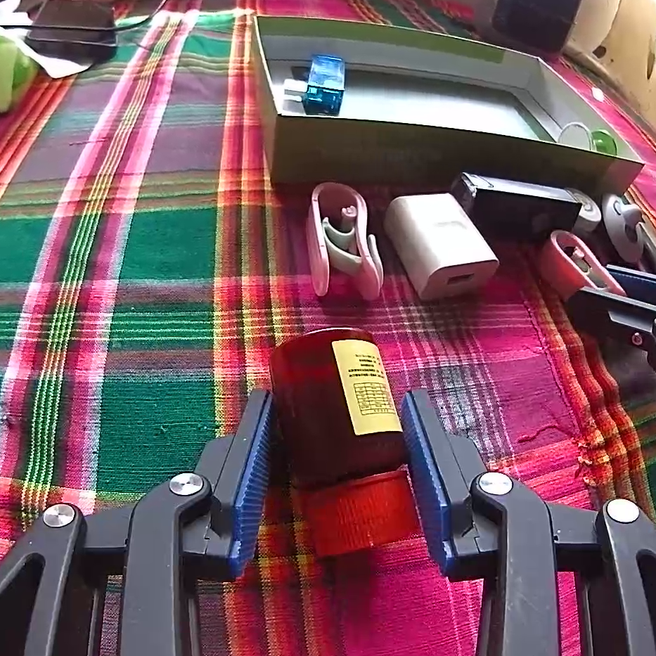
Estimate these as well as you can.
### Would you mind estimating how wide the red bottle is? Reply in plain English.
About 0.030 m.

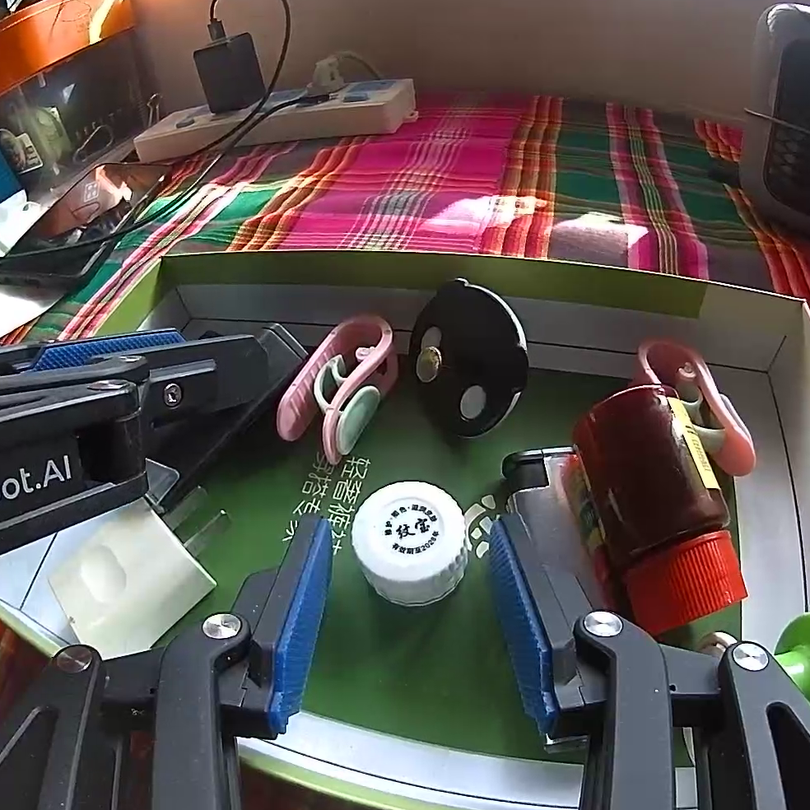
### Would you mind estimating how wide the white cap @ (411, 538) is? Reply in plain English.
About 0.025 m.

